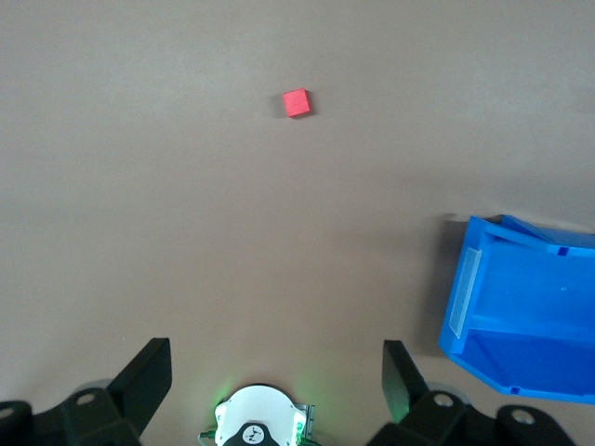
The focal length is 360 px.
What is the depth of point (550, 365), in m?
0.53
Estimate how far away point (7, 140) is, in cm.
56.5
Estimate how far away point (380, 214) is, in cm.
55.9
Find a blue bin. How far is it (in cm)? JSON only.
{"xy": [519, 324], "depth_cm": 59.3}
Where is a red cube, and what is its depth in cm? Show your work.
Pixel: (296, 99)
Edges: (293, 91), (299, 114)
Span in the image = √((299 - 293)² + (114 - 91)²) = 24 px
Actual span ≈ 3.3 cm
Distance = focal length · actual span / span in the image = 360 · 3.3 / 24 = 49.5 cm
